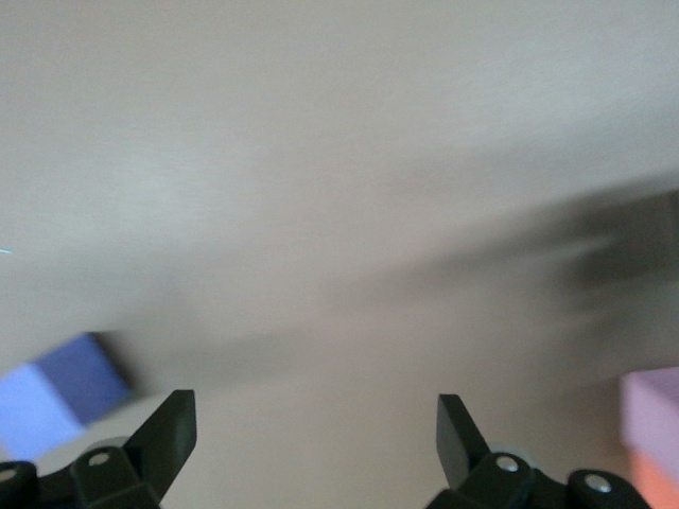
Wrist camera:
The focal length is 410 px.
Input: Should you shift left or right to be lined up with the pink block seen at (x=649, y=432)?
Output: right
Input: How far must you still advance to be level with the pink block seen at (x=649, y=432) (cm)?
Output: ~15.3 centimeters
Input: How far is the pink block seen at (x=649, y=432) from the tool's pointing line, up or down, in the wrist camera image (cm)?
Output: 8.9 centimeters down
